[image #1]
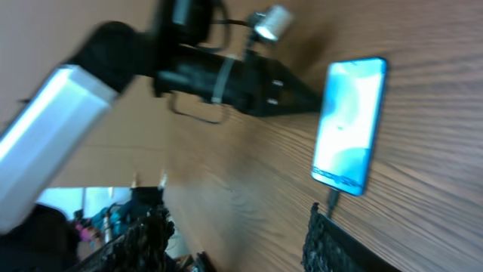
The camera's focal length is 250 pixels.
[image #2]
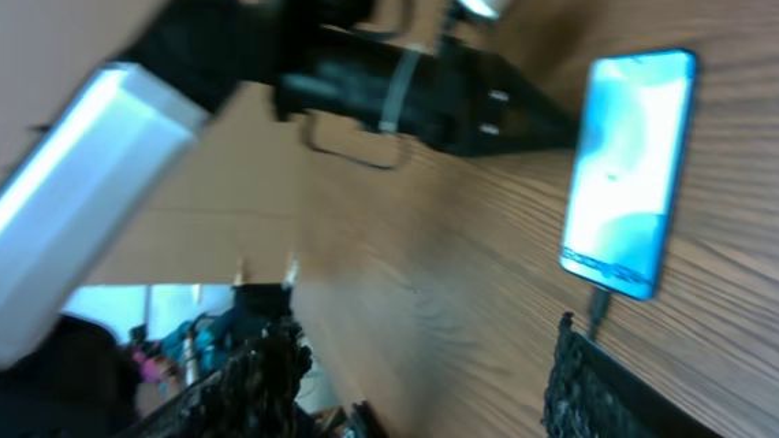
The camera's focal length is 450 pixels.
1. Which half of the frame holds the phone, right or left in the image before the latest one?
right
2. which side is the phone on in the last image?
right
